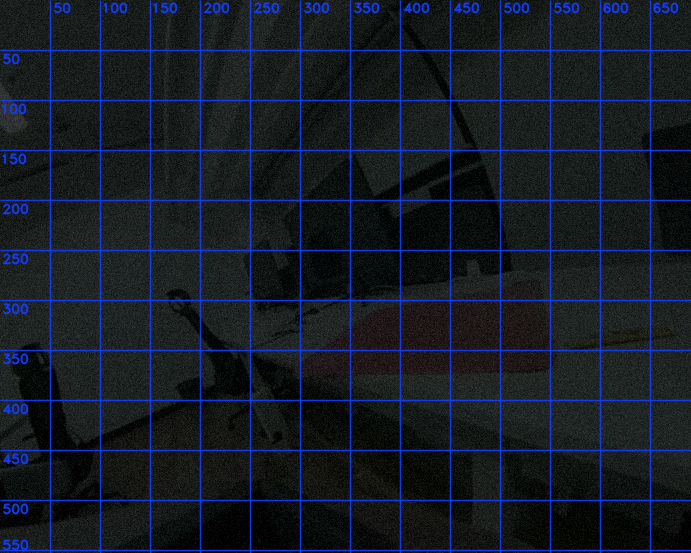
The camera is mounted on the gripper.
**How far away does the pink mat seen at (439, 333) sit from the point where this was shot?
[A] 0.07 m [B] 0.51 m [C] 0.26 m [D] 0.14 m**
[B] 0.51 m

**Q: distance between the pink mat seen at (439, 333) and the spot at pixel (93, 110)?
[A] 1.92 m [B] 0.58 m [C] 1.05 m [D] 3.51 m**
[D] 3.51 m

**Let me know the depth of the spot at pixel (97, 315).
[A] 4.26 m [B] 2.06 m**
[B] 2.06 m

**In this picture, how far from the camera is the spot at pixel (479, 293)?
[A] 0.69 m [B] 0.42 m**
[A] 0.69 m

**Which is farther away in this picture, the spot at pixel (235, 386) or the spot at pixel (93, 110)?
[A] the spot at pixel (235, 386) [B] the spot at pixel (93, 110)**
[B] the spot at pixel (93, 110)

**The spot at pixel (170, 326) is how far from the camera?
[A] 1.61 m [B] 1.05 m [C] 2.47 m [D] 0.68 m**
[C] 2.47 m

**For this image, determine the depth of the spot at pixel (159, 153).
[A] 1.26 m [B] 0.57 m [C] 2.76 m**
[C] 2.76 m

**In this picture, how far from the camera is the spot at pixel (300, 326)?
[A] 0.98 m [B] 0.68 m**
[A] 0.98 m

